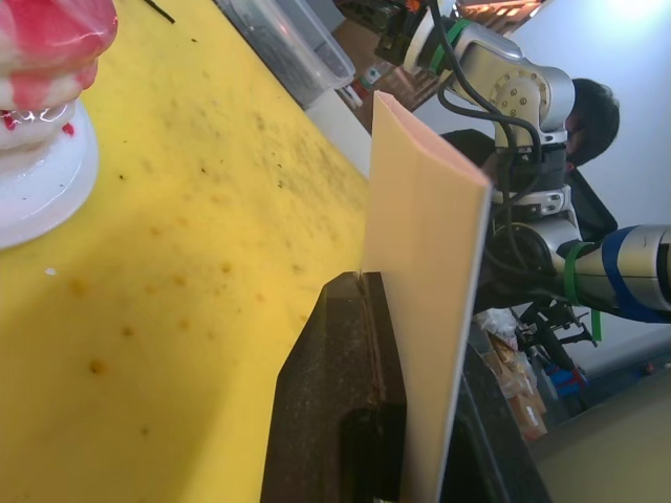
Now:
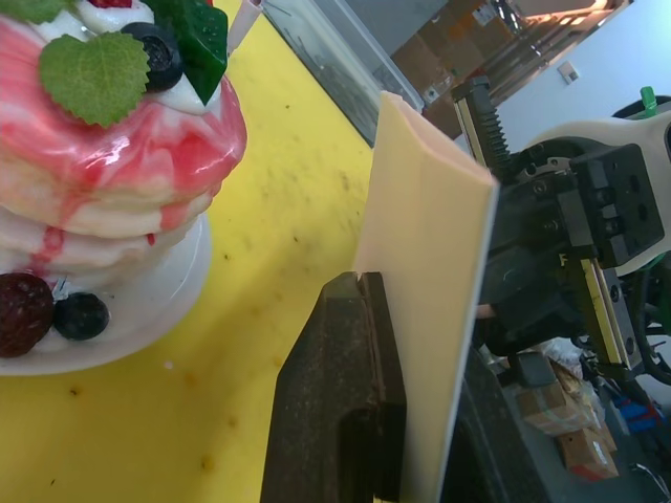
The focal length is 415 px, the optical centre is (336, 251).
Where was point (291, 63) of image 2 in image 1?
[213, 14]
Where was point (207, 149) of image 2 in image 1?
[61, 17]
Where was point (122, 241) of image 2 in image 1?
out of view
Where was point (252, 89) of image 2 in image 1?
[164, 30]
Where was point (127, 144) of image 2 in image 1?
out of view
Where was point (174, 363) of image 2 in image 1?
[54, 267]
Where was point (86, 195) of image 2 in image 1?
out of view
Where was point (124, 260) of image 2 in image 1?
out of view
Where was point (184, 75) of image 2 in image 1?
out of view
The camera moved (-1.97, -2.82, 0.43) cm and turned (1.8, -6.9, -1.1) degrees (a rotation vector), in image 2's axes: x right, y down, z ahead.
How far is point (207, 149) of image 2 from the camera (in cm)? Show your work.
In image 1: (61, 17)
Lens distortion: small
With the camera's turn undone = (61, 17) rotated by (-1.8, 6.9, 1.1) degrees = (136, 44)
Shift in y = 44 - 149 = -105 px
Pixels from centre = 44 - 251 = -207 px
Depth = (focal length * move down - pixels from centre * move ahead) / shift = (415 * (-2.82) - (-207) * 0.43) / (-105) = (-1170.3 - (-89.01)) / (-105) = -1081.29 / (-105) = 10.3 cm
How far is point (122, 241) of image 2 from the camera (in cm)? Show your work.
In image 1: out of view, so can't triangulate
Estimated depth: about 10.3 cm
